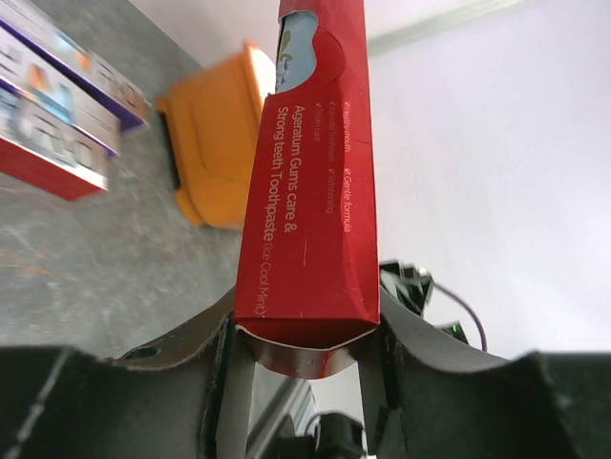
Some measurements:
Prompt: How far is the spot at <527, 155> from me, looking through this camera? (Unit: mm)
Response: 850

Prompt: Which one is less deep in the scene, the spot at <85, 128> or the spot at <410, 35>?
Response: spot at <85, 128>

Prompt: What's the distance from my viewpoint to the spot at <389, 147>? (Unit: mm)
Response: 903

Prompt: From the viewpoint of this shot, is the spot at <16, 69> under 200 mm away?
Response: no

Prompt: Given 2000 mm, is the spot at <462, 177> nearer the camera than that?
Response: yes

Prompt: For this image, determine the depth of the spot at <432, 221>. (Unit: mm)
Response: 885

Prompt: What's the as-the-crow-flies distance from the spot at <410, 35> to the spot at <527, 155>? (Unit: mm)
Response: 393

